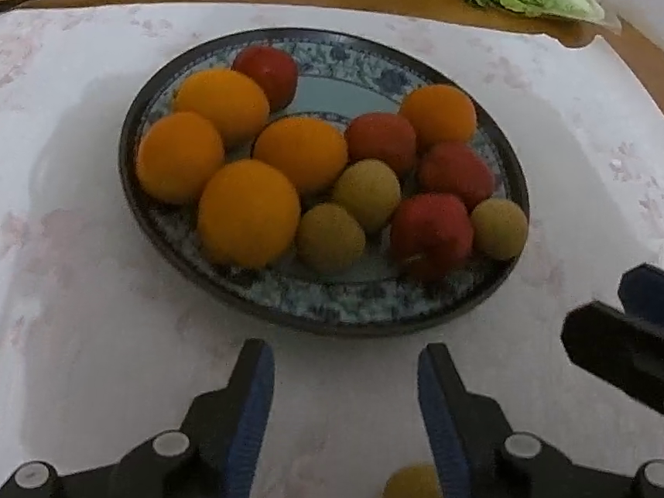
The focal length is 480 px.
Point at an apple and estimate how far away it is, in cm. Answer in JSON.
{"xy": [453, 170], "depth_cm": 17.8}
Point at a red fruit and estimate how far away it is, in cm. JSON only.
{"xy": [432, 232], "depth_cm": 15.7}
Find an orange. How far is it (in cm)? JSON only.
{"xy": [183, 149], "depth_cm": 15.0}
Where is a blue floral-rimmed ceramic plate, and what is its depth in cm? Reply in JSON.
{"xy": [350, 75], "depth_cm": 24.3}
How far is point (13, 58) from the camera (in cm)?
21.5
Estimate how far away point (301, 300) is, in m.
0.16
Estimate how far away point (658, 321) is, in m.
0.13
